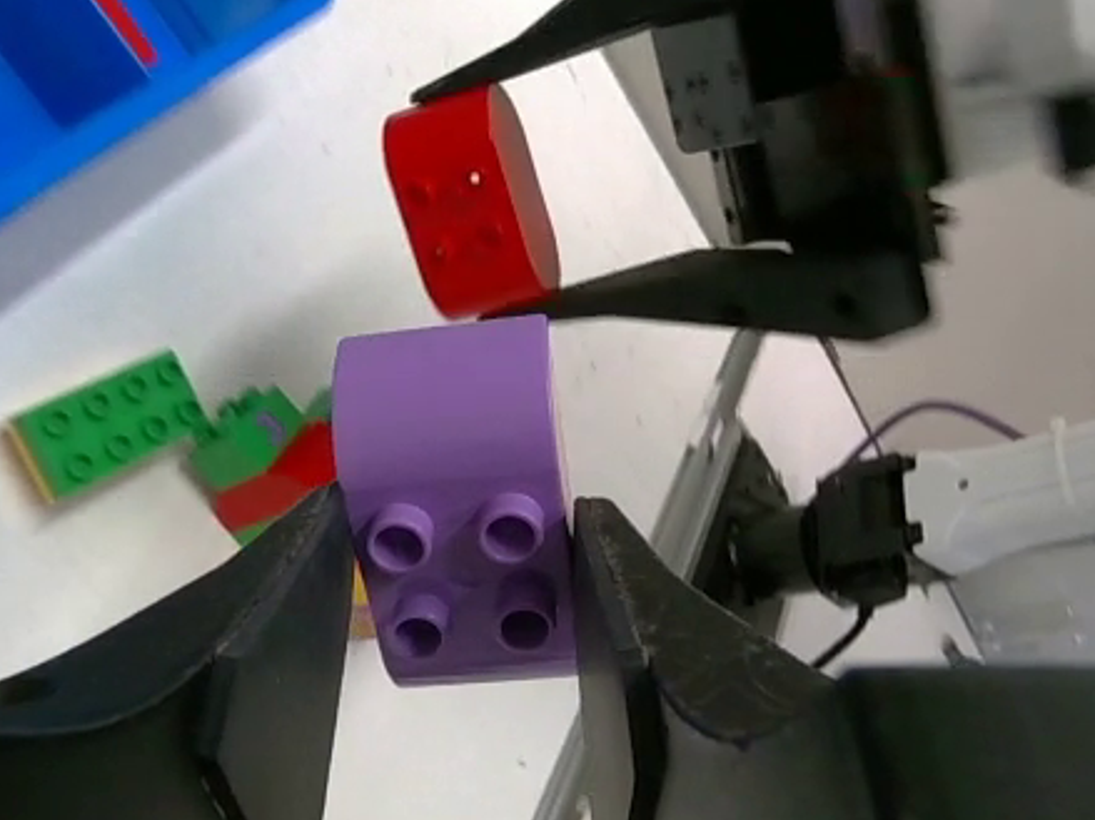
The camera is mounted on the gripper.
Query: Using pixel coordinates with the origin at the top-left corner, does the red lego at (x=457, y=158) have a larger x value than the green lego at (x=103, y=427)?
1: no
2: yes
Result: 2
Query: If a scanner moves across this frame right to left, which of the red lego at (x=457, y=158) or the green lego at (x=103, y=427) gets scanned earlier?
1: the red lego
2: the green lego
Result: 1
